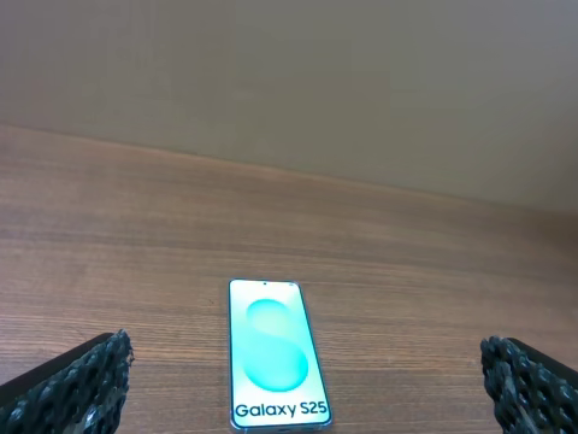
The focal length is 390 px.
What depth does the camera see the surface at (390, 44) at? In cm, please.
55.3 cm

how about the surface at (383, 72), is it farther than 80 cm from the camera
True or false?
false

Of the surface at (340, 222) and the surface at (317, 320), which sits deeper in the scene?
the surface at (340, 222)

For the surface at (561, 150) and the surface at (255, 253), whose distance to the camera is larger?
the surface at (561, 150)

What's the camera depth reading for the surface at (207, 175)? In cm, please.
56.2 cm

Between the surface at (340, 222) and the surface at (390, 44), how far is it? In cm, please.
26.9 cm

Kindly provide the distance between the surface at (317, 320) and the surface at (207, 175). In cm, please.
29.1 cm

